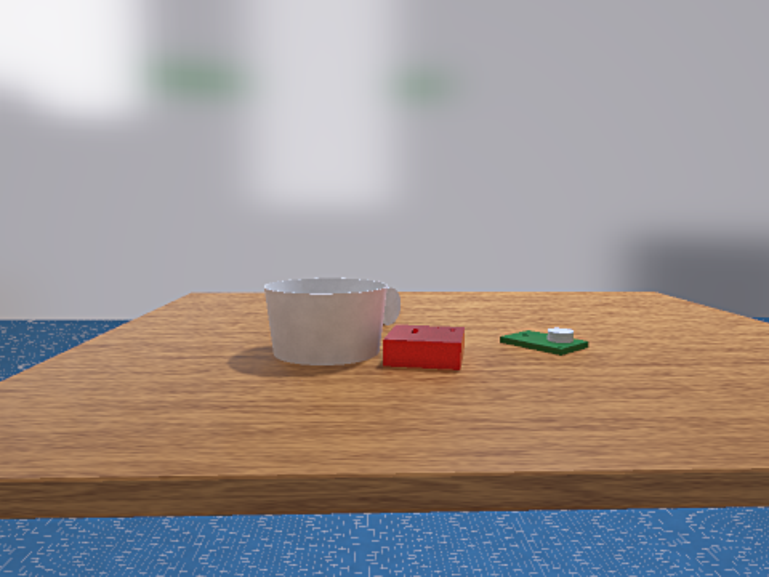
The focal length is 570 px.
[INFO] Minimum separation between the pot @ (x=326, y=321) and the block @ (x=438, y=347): 1.3 cm
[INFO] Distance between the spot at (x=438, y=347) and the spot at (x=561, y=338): 20.1 cm
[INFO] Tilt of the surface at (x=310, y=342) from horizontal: 83 deg
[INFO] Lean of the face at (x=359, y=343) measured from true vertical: 7 deg
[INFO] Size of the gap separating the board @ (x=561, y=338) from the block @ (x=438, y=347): 7.8 cm
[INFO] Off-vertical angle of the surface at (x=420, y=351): 0 deg
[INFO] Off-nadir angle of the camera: 82 deg
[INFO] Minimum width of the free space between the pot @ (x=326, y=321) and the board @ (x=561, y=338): 17.4 cm
